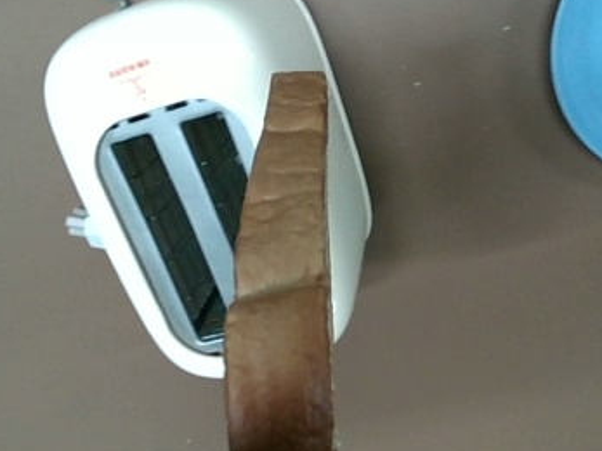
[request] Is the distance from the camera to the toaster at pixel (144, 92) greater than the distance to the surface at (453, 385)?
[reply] Nope.
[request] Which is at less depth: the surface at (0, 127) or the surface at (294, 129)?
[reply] The surface at (294, 129).
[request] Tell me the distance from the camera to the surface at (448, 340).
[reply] 56.7cm.
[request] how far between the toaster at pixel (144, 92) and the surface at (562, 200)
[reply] 32.4cm.
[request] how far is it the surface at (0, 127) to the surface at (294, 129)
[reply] 43.8cm.
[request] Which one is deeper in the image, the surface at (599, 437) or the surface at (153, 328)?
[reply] The surface at (599, 437).
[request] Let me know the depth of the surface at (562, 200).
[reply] 50.2cm.
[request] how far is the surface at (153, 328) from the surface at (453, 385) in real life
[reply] 29.5cm.
